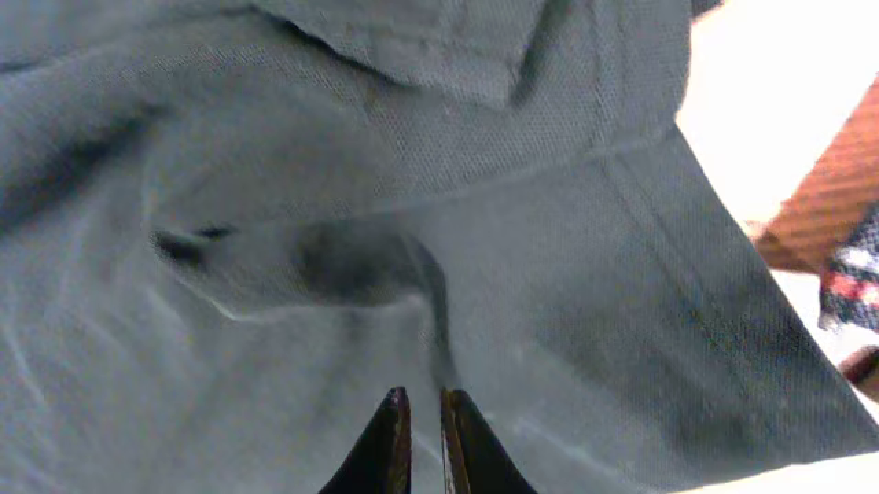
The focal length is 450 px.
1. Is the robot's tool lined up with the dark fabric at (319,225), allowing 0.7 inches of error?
no
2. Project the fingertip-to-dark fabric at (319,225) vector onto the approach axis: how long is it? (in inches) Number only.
2.0
